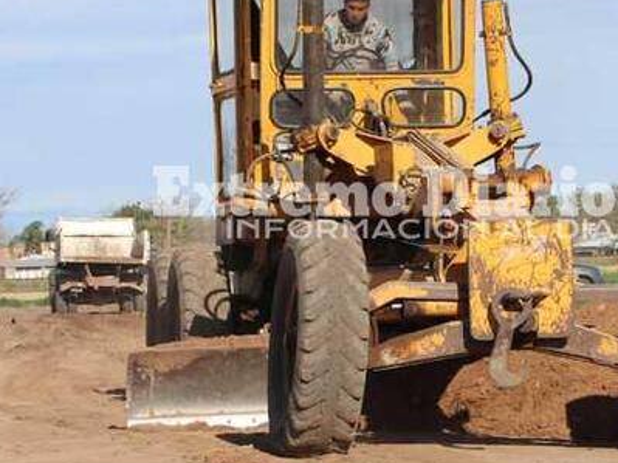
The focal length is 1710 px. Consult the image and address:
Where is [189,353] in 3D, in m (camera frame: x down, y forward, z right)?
(0.77, 10.91, -0.75)

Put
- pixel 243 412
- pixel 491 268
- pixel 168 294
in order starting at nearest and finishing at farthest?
pixel 491 268
pixel 243 412
pixel 168 294

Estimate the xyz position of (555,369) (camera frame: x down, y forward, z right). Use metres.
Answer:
(0.94, 11.58, 1.67)

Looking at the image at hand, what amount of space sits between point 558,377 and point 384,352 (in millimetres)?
2659

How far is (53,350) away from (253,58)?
1235 centimetres

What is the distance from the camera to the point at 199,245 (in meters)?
13.6

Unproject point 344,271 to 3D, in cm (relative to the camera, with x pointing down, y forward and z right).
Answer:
(21, 896, 19)

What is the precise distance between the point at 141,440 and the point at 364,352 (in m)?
2.31

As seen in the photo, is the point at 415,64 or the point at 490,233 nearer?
the point at 490,233

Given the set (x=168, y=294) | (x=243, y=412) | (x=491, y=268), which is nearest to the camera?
(x=491, y=268)

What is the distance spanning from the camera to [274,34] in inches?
443

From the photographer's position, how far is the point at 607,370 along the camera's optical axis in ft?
38.1

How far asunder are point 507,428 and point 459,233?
7.49 ft

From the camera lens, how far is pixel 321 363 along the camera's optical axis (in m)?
8.88

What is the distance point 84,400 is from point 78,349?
8.38 metres

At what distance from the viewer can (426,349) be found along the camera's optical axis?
29.7 feet

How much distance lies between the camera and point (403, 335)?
951 cm

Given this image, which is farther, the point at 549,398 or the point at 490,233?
the point at 549,398

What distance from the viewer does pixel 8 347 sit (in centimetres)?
2491

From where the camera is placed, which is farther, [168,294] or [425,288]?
[168,294]

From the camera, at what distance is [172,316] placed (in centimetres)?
1340

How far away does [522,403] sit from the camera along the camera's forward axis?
11376mm

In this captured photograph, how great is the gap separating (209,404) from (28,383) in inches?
283
